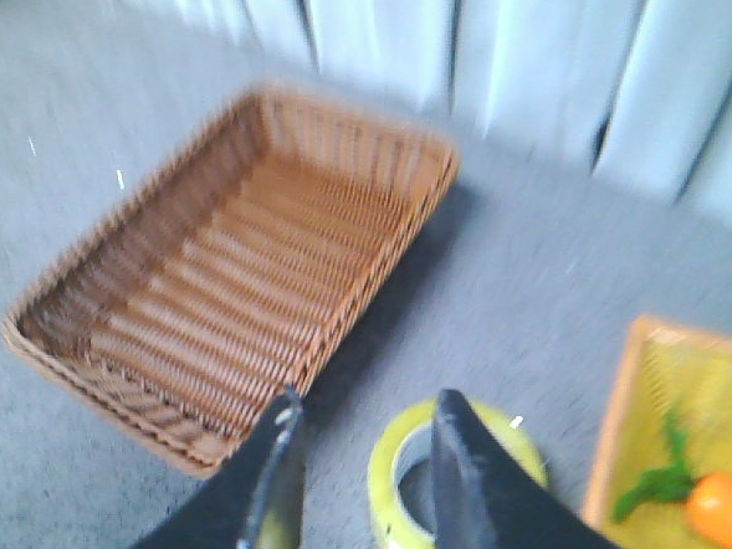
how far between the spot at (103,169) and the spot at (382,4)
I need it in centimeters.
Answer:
about 34.2 centimeters
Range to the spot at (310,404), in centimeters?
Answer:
about 47.0 centimeters
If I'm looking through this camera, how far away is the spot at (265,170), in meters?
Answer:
about 0.619 meters
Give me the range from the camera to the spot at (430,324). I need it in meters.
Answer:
about 0.506 meters
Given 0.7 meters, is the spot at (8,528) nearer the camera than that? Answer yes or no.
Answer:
yes
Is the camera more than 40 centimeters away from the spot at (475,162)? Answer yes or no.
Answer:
yes
